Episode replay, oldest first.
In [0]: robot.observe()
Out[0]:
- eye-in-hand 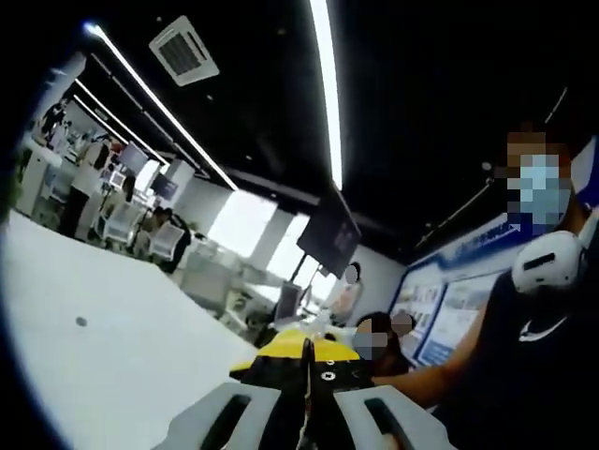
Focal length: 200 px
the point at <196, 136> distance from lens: 11.2 ft.
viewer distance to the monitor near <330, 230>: 3.3 ft.
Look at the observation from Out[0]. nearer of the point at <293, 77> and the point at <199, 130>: The point at <293, 77>.
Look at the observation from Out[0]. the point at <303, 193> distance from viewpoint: 13.8 ft.
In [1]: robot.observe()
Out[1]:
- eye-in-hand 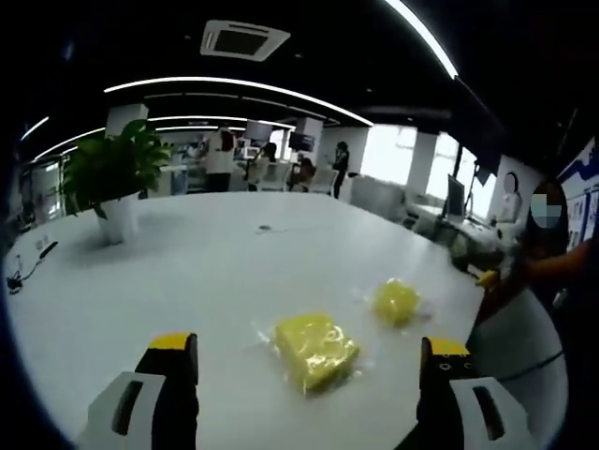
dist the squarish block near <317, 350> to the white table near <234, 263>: 0.9 ft.
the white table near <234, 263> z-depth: 1.3 ft.
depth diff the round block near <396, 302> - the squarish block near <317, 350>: 0.4 ft.
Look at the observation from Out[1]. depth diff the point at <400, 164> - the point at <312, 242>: 12.9 ft.
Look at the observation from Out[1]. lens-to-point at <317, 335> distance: 0.7 ft.
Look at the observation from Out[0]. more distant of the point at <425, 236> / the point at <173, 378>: The point at <425, 236>.
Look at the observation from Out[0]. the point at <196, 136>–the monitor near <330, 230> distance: 13.9 ft.
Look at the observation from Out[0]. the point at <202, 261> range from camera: 4.7 ft.
